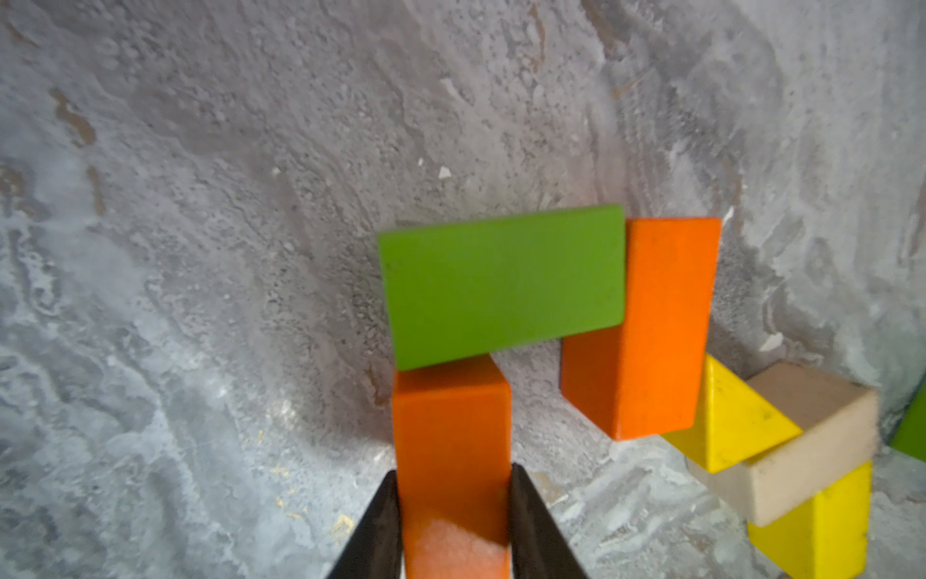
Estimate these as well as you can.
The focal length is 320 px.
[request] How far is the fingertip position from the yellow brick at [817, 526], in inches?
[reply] I estimate 5.9 in.
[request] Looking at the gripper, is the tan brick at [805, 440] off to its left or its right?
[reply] It's right for the tan brick at [805, 440].
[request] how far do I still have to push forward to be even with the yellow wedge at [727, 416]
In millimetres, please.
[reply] 13 mm from the fingertips.
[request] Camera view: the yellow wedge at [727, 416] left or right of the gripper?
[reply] Right, no doubt.
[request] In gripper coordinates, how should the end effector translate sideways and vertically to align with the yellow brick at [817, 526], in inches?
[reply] Move the gripper 5.6 in right and 1.8 in down.
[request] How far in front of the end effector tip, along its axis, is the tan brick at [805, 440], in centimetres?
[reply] It's 1.7 cm.
